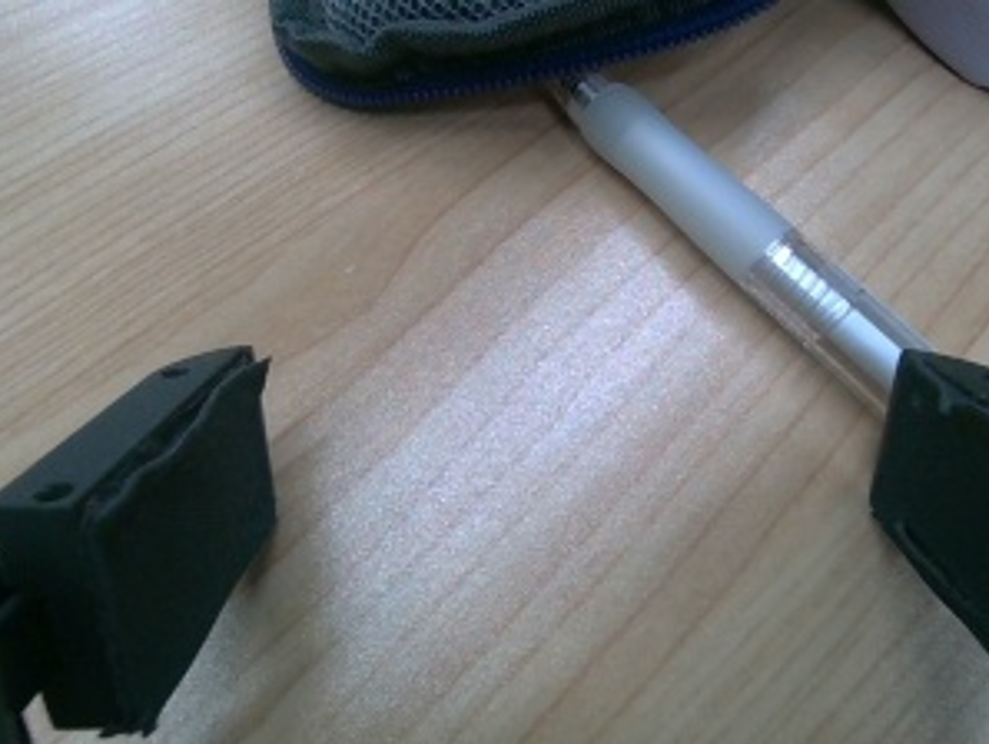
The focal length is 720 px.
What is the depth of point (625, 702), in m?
0.09
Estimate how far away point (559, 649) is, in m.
0.09
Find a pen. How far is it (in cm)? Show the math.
Position in the image: (728, 214)
Endpoints: (708, 253), (756, 198)
Size in the image = sqrt((756 - 708)**2 + (253 - 198)**2) = 73 px
Real size ~ 1.1 cm
Depth = focal length * real size / size in the image = 720 * 1.1 / 73 = 10.8 cm
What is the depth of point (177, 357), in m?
0.11
